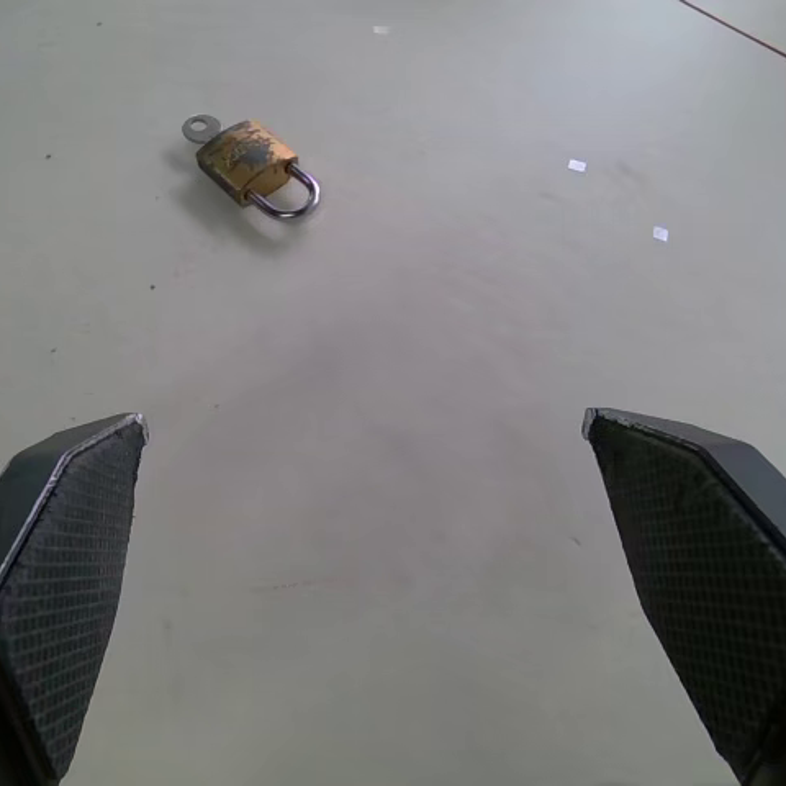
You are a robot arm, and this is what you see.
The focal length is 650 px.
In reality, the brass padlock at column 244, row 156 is 0.023 metres wide.
